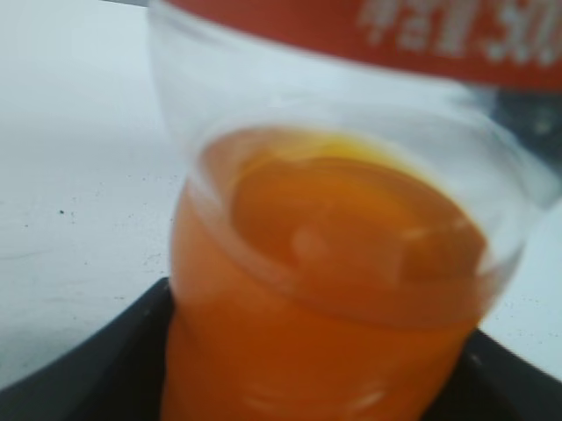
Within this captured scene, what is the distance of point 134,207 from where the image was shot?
18.8 cm

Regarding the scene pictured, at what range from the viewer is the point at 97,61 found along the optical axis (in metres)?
0.312

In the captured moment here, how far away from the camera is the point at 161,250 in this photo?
16.9 centimetres

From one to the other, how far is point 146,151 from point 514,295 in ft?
0.610

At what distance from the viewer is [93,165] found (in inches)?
8.18

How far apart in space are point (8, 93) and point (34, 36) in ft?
0.348

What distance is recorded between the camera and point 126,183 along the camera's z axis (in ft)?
0.657

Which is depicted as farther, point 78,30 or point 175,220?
point 78,30

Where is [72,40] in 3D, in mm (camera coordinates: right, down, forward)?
(-162, -121, 338)

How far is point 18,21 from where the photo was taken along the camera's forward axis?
0.352m

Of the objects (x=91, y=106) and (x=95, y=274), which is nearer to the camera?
(x=95, y=274)

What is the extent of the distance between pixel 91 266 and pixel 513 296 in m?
0.169

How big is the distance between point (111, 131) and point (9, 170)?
0.186 ft

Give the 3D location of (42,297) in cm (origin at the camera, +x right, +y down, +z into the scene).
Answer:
(-7.8, 3.3, 14.3)

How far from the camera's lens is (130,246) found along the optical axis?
16.8cm

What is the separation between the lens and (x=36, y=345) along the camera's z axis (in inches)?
5.07

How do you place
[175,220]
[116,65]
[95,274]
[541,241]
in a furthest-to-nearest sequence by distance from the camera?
1. [116,65]
2. [541,241]
3. [175,220]
4. [95,274]
